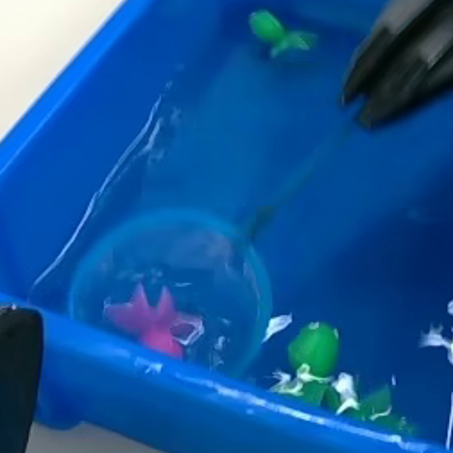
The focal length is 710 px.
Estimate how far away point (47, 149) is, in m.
0.257
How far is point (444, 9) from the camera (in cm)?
24.4
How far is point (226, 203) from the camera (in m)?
0.314
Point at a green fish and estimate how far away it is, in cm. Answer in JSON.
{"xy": [265, 24], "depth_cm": 37.6}
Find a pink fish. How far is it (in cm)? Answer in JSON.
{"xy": [162, 328], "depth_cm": 26.9}
